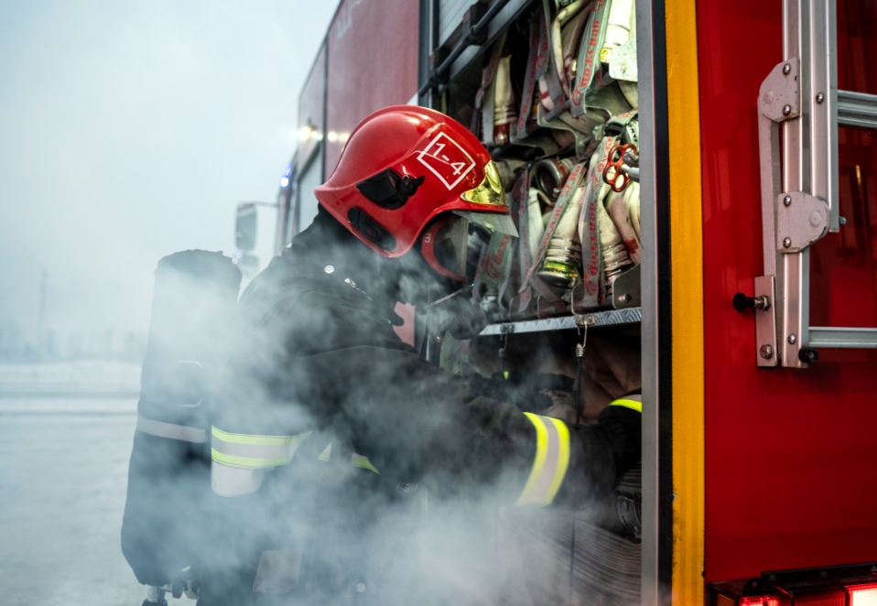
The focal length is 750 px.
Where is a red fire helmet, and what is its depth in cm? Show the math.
Location: (413, 180)
Edges: (314, 191), (499, 178)
Apparent span = sqrt((499 - 314)^2 + (191 - 178)^2) = 185 px
Physical span: about 29.0 cm
Distance from the camera = focal length * physical span / apparent span = 750 * 29.0 / 185 = 117.6 cm
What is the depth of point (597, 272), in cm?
116.4
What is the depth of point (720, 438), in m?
0.762
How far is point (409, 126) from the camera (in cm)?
118.2
